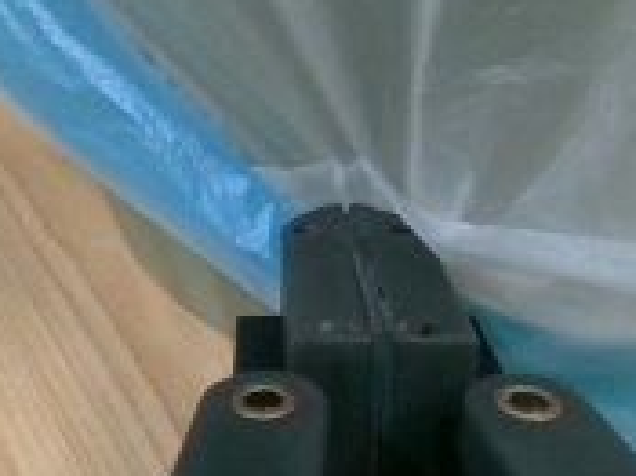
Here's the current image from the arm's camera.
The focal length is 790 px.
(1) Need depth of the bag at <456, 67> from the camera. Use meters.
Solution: Roughly 0.108 meters.
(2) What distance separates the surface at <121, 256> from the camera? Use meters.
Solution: Roughly 0.177 meters.
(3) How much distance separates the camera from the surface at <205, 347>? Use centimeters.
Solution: Roughly 16.0 centimeters.
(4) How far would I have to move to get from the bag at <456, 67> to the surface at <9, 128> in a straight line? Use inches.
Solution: Roughly 5.5 inches.
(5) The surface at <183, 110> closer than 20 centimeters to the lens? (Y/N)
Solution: Y.
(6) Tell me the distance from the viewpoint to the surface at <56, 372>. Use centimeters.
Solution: Roughly 15.7 centimeters.
